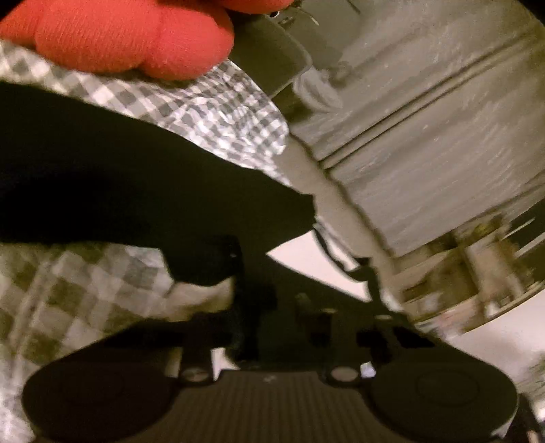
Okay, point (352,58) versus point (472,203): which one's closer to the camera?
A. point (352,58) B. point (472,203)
A. point (352,58)
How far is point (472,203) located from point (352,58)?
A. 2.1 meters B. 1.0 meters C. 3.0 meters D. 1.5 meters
D. 1.5 meters
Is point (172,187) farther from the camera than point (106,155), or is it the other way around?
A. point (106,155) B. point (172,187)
B. point (172,187)
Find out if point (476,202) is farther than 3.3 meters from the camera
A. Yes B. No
B. No
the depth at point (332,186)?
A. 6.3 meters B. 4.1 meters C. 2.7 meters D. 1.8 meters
D. 1.8 meters
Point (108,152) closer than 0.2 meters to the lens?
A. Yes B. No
A. Yes
